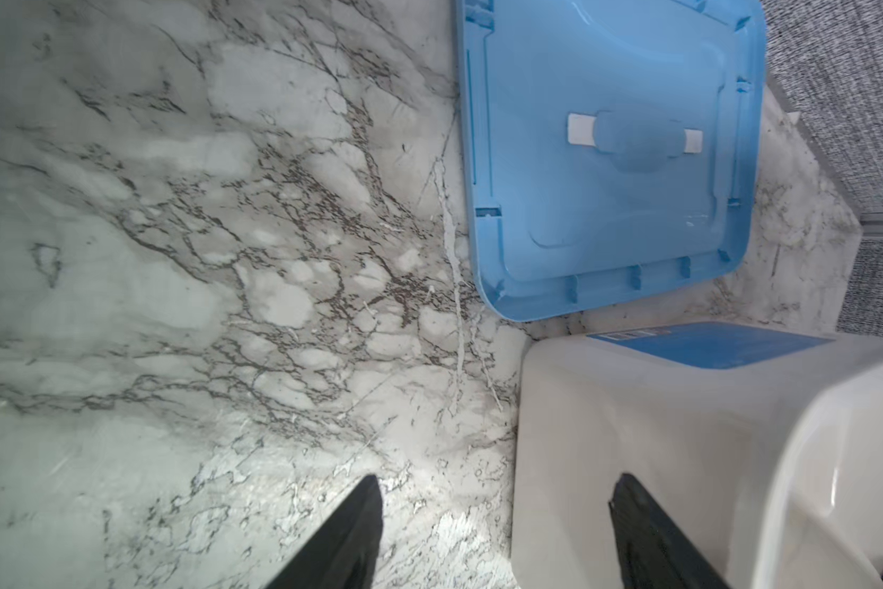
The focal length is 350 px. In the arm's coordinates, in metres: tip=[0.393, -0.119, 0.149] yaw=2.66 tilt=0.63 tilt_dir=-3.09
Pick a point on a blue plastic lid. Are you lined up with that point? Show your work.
Blue plastic lid: at (605, 215)
Where the gripper would land if lowered straight down: (366, 353)
Offset right in the picture ≈ 0.188 m
Offset up in the picture ≈ 0.078 m
Picture right, in the arm's axes = (cos(yaw), sin(yaw)) = (cos(2.66), sin(2.66)) = (-0.886, 0.463)
Picture up, in the arm's axes = (-sin(yaw), cos(yaw)) = (-0.463, -0.886)
Move = offset right × picture right + offset up × picture up = 0.188 × (-0.886, 0.463) + 0.078 × (-0.463, -0.886) = (-0.203, 0.018) m
Target = tip + move = (0.393, -0.119) + (-0.203, 0.018) = (0.190, -0.101) m
Length of the move = √((-0.203)² + 0.018²) = 0.204 m
Lined up (within 0.02 m)? 0.204 ≥ 0.02, so no
